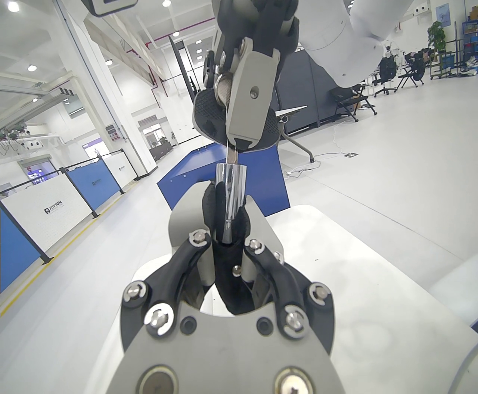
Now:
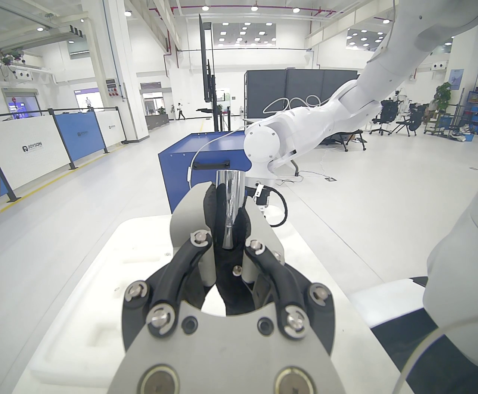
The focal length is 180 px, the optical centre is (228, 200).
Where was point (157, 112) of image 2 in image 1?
[159, 143]
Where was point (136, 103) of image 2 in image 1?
[137, 140]
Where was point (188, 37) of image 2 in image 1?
[168, 65]
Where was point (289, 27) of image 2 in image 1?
hidden
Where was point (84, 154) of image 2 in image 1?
[103, 200]
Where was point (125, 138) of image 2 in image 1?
[136, 174]
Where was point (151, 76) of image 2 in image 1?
[146, 112]
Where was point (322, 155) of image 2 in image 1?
[332, 133]
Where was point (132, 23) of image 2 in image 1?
[116, 70]
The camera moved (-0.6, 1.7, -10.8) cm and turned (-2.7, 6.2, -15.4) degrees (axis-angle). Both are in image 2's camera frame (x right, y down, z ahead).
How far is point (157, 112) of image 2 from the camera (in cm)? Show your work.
In image 1: (159, 143)
Lens distortion: small
Corrected for the turn = (159, 143) rotated by (2.7, -6.2, 15.4) degrees = (155, 111)
Parallax in x = 155 - 157 = -2 px, too small to triangulate
Depth ~ 676.0 cm
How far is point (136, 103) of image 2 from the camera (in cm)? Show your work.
In image 1: (137, 140)
Lens distortion: small
Corrected for the turn = (137, 140) rotated by (2.7, -6.2, 15.4) degrees = (132, 100)
Parallax in x = 132 - 136 = -4 px, too small to triangulate
Depth ~ 533.4 cm
